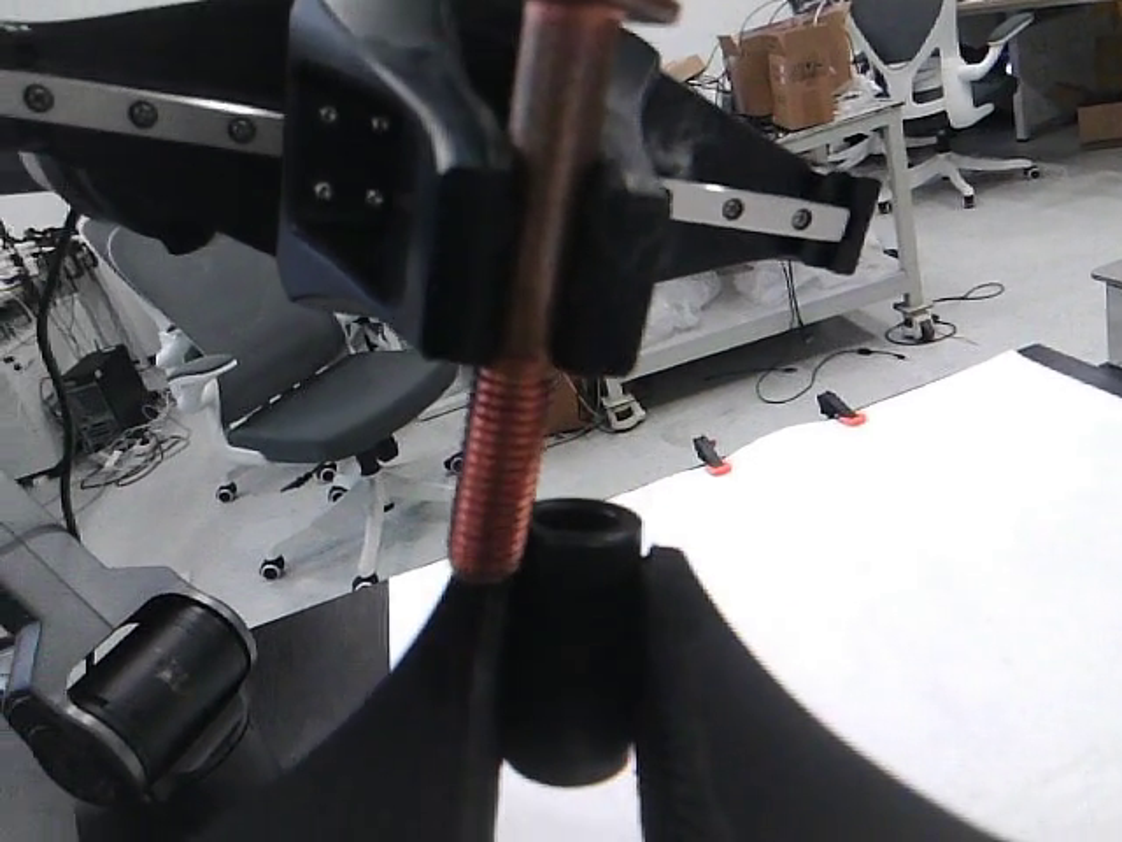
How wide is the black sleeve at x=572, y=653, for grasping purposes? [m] 0.017 meters.
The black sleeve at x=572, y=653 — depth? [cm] 10.6 centimeters.
